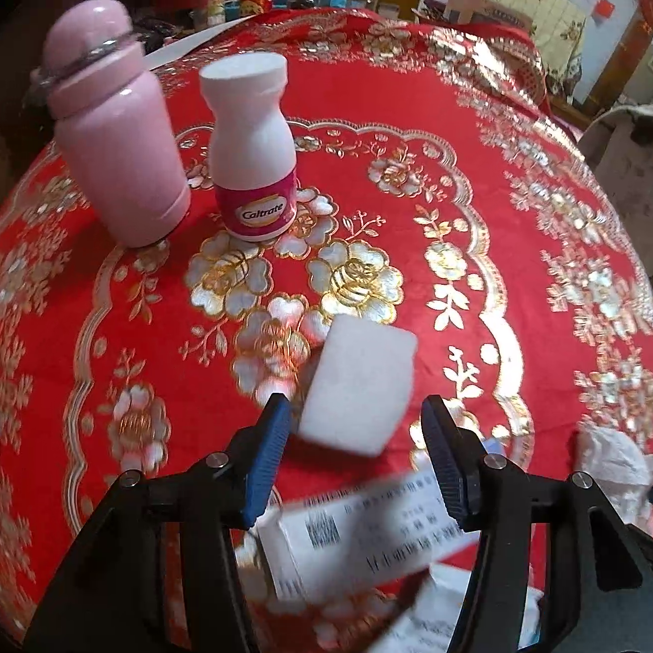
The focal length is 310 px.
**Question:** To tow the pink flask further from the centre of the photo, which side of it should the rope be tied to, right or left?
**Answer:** Left.

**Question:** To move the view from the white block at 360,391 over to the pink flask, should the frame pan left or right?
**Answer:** Left.

